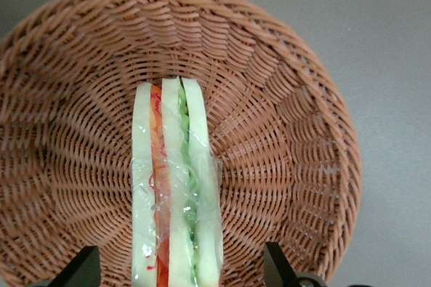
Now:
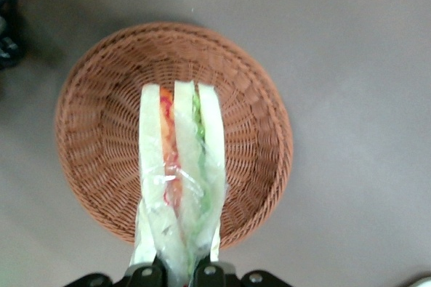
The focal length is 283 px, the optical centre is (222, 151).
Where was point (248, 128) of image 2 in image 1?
[275, 141]
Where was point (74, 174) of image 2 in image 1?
[4, 255]
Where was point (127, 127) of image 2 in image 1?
[87, 166]
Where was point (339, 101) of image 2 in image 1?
[403, 81]
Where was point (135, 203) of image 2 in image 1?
[116, 279]
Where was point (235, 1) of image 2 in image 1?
out of view
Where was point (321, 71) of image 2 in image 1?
[372, 40]
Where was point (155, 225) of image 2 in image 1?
moved
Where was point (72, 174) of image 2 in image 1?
[0, 255]
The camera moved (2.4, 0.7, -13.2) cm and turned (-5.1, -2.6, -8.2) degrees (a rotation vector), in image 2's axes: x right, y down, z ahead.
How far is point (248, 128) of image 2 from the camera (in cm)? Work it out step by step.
Same point in image 1: (275, 141)
Lens distortion: small
Without the rotation = (275, 141) rotated by (5.1, 2.6, 8.2) degrees = (291, 124)
Shift in x = 291 - 248 = 43 px
Pixels from centre = 291 - 222 = 69 px
Depth = (focal length * move right - pixels from centre * move ahead) / shift = (283 * 2.4 - 69 * (-13.2)) / 43 = (679.2 - (-910.8)) / 43 = 1590 / 43 = 37.0 cm
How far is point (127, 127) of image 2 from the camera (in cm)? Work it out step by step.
Same point in image 1: (87, 166)
Lens distortion: small
Without the rotation = (87, 166) rotated by (5.1, 2.6, 8.2) degrees = (103, 123)
Shift in x = 103 - 127 = -24 px
Pixels from centre = 103 - 222 = -119 px
Depth = (focal length * move right - pixels from centre * move ahead) / shift = (283 * 2.4 - (-119) * (-13.2)) / (-24) = (679.2 - 1570.8) / (-24) = -891.6 / (-24) = 37.1 cm
